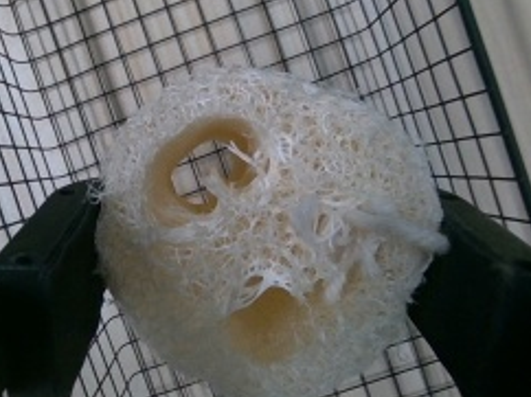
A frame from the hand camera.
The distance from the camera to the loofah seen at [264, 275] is 7.1 cm.
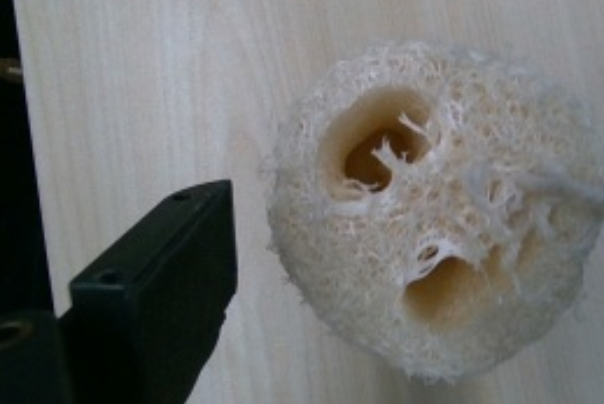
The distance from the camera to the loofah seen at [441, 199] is 9.2 cm.
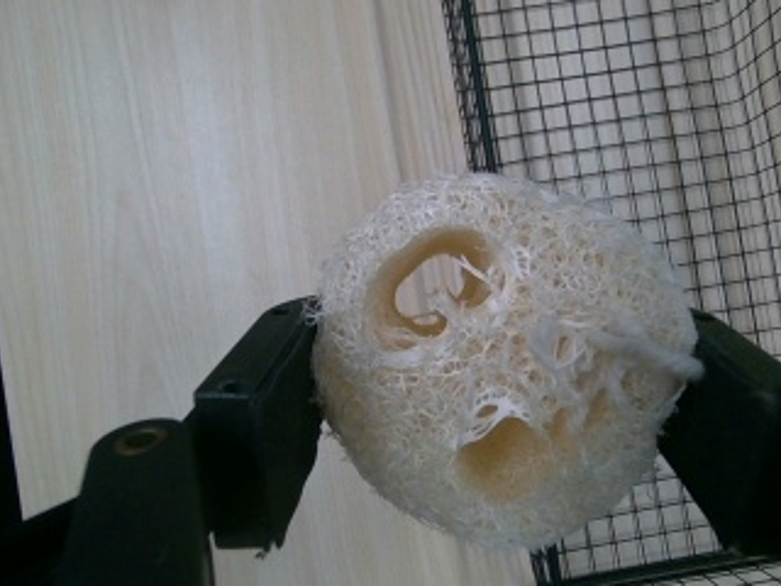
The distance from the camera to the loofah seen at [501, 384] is 7.1 cm.
